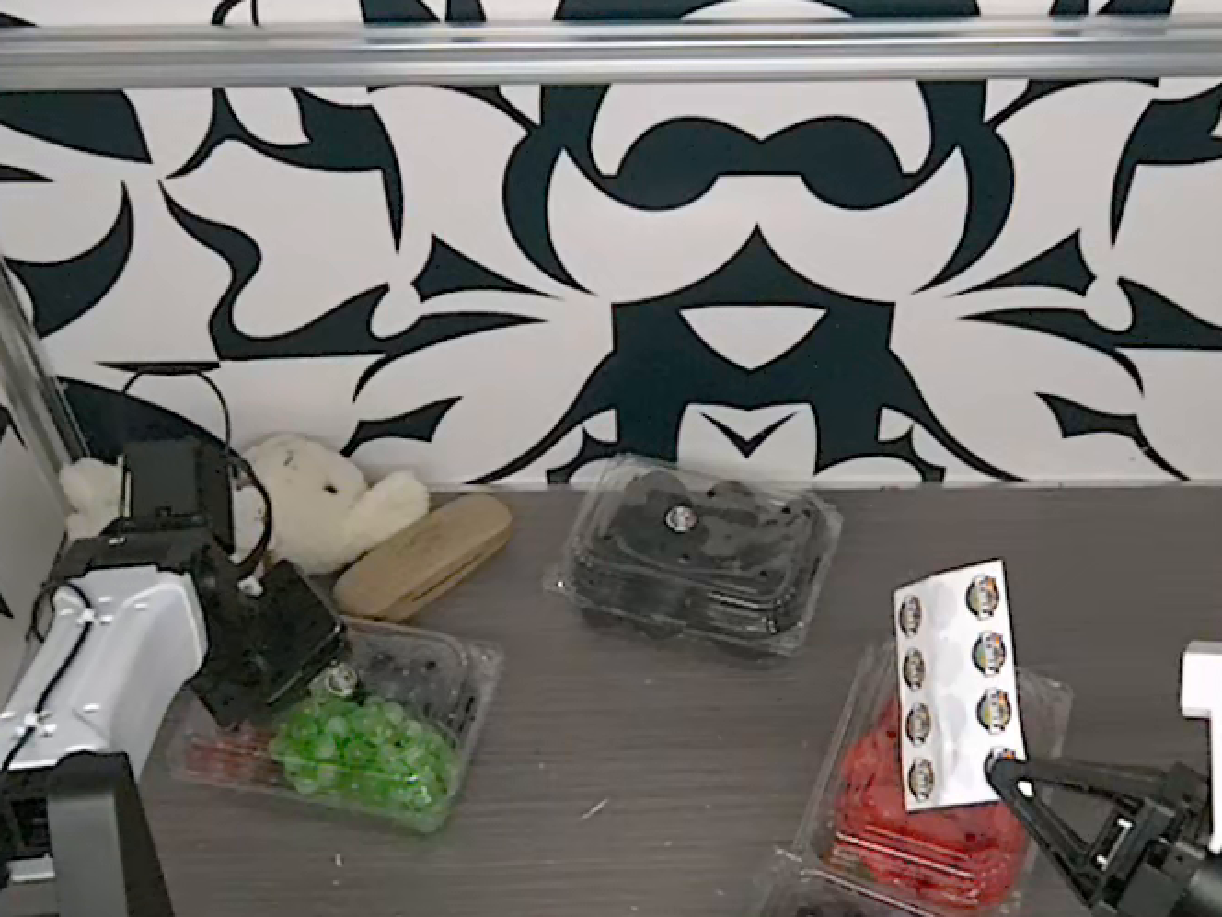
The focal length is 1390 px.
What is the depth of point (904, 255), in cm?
109.7
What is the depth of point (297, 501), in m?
1.109
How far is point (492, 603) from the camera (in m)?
1.155
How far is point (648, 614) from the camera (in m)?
1.078
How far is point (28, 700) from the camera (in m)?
0.590
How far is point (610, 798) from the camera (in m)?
1.030
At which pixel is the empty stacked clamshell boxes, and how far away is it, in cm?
(663, 538), 109.0 cm
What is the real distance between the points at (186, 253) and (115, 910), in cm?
70.8
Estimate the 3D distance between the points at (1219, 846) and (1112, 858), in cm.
5.0
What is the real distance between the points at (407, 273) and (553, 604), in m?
0.289
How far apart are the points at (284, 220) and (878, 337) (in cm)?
48.2
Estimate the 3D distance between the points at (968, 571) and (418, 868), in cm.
49.0
